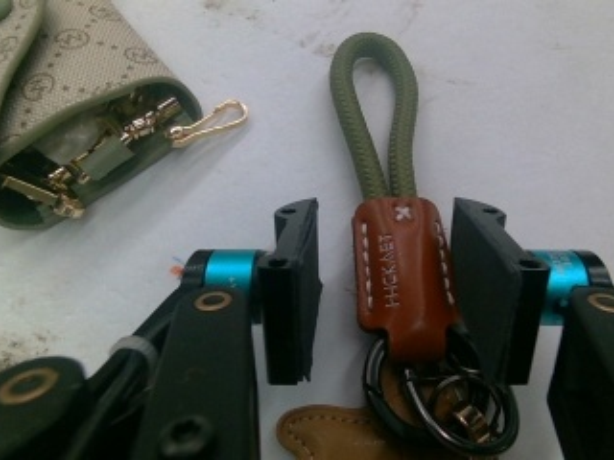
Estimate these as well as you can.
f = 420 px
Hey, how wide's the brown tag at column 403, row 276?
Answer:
2.2 centimetres
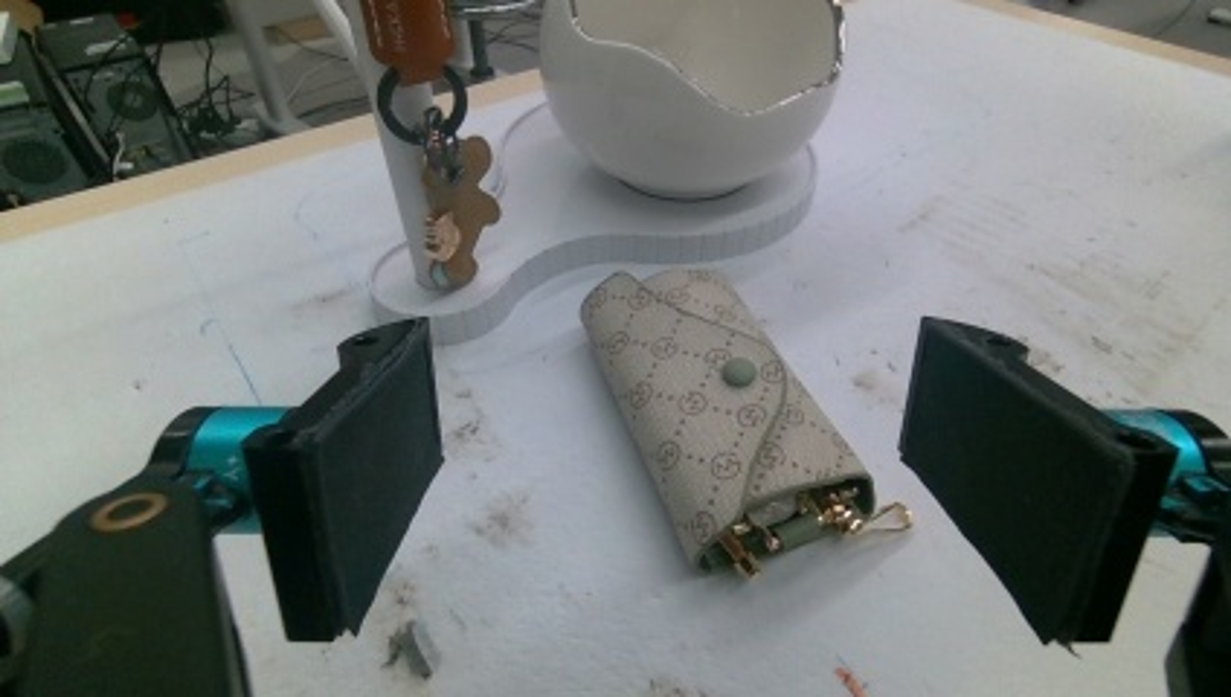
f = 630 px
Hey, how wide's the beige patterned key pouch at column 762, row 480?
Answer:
5.1 centimetres
